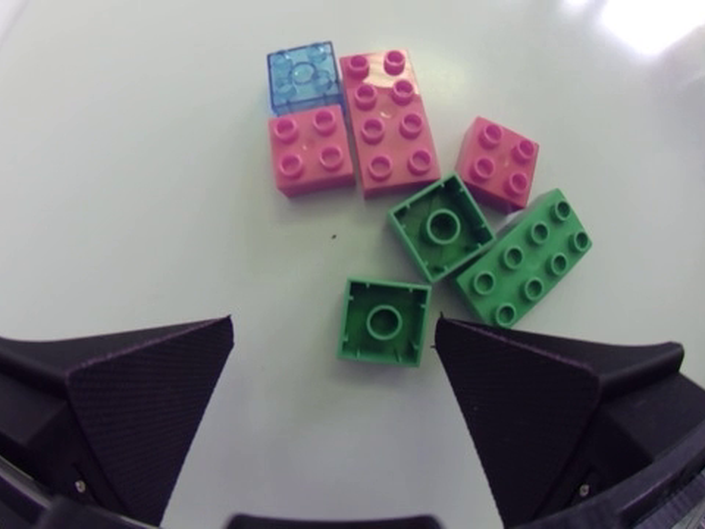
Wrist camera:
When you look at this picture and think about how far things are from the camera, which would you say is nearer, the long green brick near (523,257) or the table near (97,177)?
The long green brick
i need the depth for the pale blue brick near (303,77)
126 millimeters
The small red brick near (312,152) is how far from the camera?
125 millimeters
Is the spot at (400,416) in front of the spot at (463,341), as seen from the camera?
Nope
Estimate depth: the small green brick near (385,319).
125 millimeters
